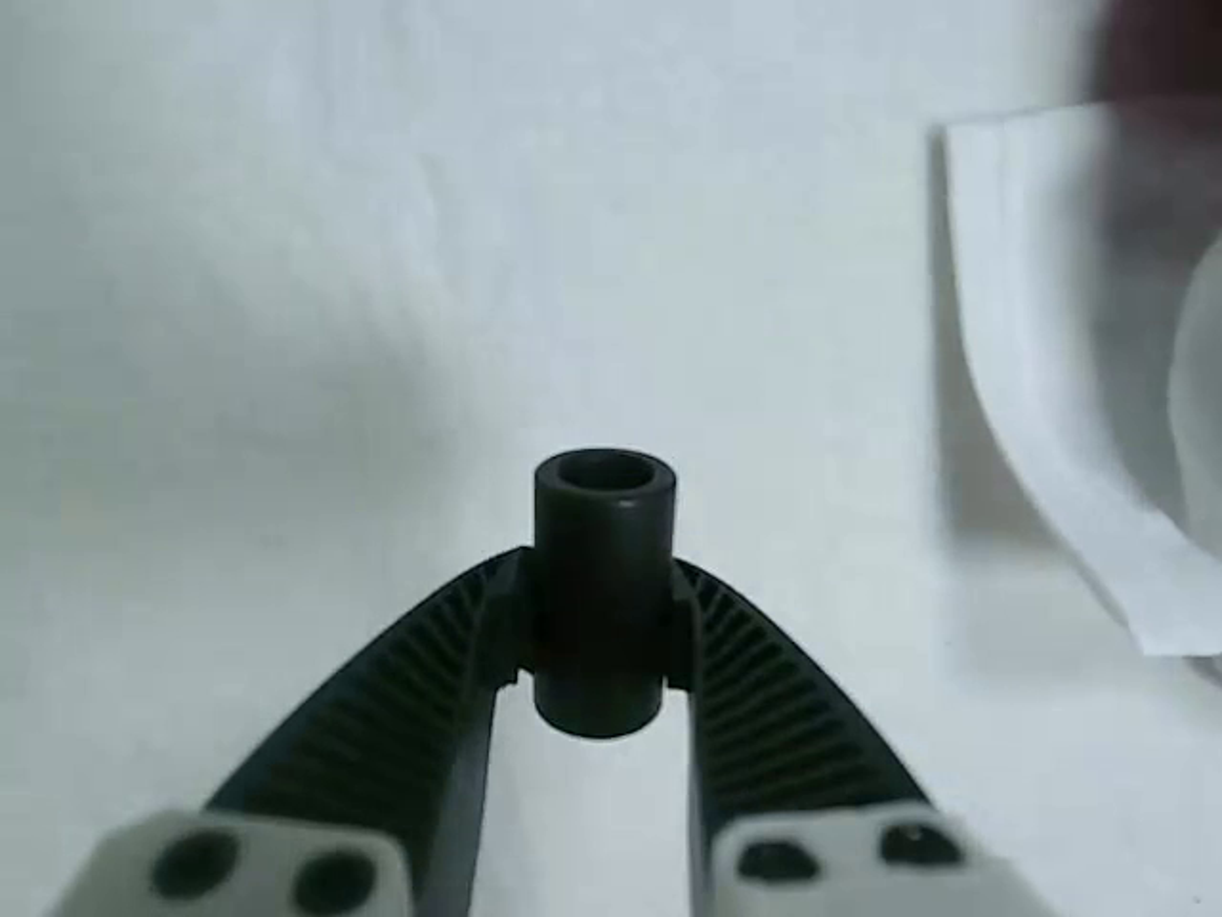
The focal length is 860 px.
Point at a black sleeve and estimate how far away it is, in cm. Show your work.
Location: (602, 556)
Endpoints: (606, 739), (616, 450)
Apparent span = √((616 − 606)² + (739 − 450)²) = 289 px
Physical span ≈ 4.4 cm
Distance from the camera = focal length × physical span / apparent span = 860 × 4.4 / 289 = 13.1 cm
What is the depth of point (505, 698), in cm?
18.1
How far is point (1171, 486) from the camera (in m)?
0.176
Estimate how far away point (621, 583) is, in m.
0.122
